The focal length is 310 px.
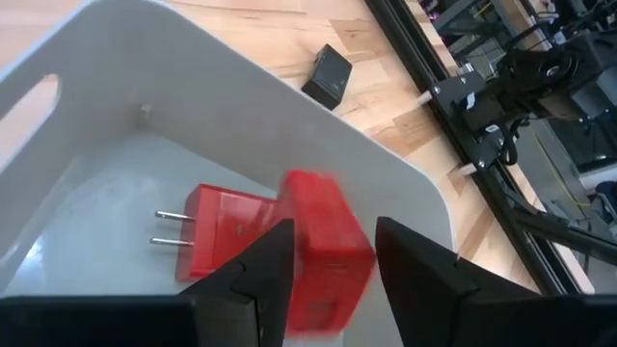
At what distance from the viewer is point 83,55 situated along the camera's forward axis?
0.343 feet

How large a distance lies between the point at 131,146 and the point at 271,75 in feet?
0.299

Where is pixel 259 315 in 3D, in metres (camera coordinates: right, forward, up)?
(-0.010, 0.059, -0.026)

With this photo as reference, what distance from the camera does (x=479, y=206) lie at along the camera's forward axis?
1.290ft

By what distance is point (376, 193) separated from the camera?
0.197 meters

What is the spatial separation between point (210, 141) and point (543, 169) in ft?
11.830

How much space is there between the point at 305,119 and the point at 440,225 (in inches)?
3.97

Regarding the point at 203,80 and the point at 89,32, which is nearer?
the point at 89,32

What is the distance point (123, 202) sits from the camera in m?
0.157

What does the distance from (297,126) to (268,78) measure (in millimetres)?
30

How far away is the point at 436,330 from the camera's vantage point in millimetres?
67

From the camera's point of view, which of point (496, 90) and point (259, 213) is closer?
point (259, 213)

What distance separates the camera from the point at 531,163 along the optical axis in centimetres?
286.3

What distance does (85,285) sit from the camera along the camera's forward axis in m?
0.135

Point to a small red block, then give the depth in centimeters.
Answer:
(325,246), 9.5 centimeters

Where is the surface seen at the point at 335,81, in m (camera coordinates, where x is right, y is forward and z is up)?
(0.022, 0.286, 0.087)

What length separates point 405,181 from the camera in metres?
0.183

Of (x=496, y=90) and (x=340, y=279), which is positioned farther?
(x=496, y=90)
